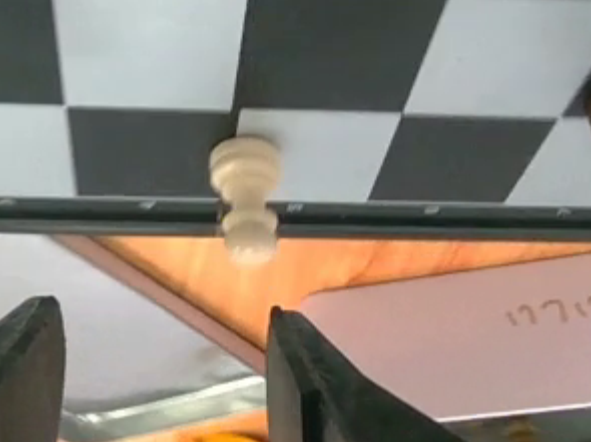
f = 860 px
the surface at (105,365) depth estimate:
0.35 meters
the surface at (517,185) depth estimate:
0.22 meters
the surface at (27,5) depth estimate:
0.15 meters
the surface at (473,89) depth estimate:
0.19 meters
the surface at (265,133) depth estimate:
0.19 meters
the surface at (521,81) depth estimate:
0.19 meters
